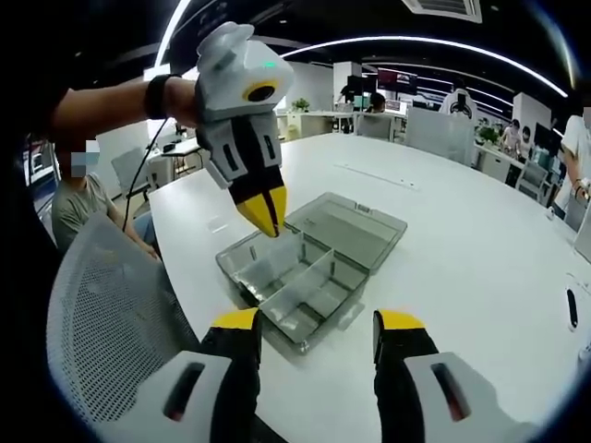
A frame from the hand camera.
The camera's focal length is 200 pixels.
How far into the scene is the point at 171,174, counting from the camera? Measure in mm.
1629 mm
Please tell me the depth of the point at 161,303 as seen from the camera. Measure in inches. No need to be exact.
8 in
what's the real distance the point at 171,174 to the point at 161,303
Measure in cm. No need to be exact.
200 cm
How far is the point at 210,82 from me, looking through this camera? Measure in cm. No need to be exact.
10 cm
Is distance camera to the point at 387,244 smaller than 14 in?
yes
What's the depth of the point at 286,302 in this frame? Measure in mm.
201 mm
